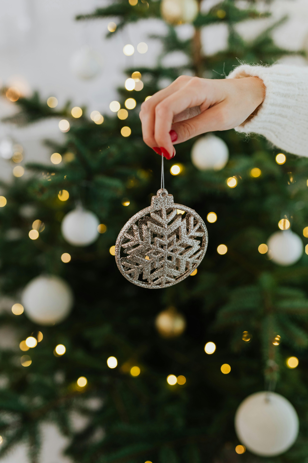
Q1. Find the depth of the silver glitter ornament near (161, 243). (Unit: cm)
A1. 40.7

Q2. Width of the silver glitter ornament near (161, 243) please. (Unit: cm)
A2. 9.3

Q3. Determine whether the white bauble near (266, 423) is narrower than 10 centimeters.
A3. Yes

